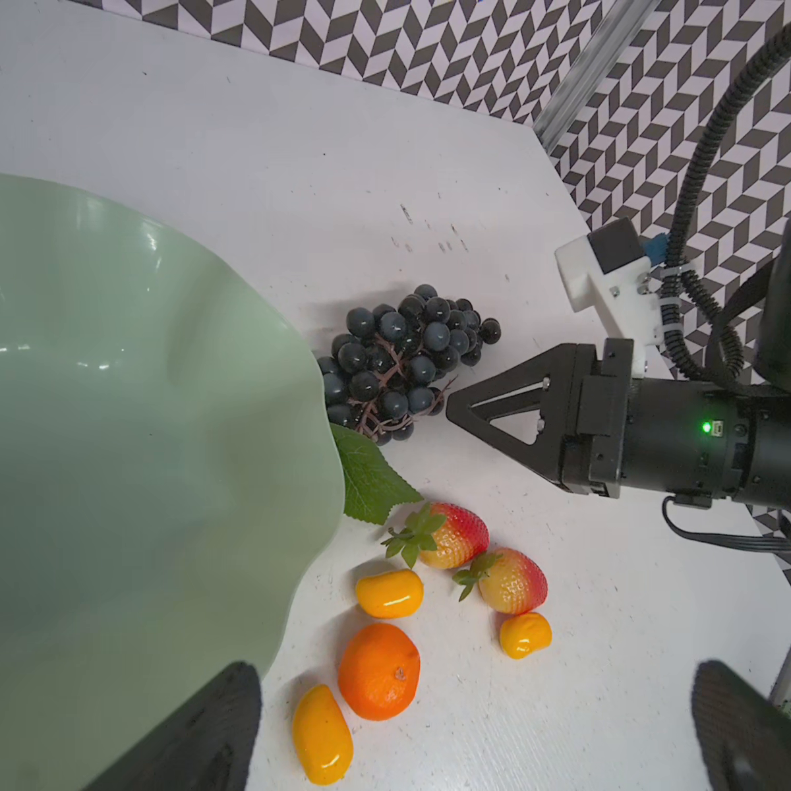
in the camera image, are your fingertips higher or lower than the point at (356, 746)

higher

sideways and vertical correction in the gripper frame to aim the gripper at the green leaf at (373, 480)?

42 millimeters left, 58 millimeters down

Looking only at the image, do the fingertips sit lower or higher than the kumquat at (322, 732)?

higher

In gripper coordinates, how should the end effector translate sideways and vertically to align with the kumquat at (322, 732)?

57 millimeters left, 122 millimeters down

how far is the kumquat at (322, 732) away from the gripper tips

145 millimeters

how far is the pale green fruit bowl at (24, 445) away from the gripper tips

207 millimeters

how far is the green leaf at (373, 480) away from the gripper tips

165 millimeters

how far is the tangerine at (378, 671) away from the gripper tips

138 millimeters

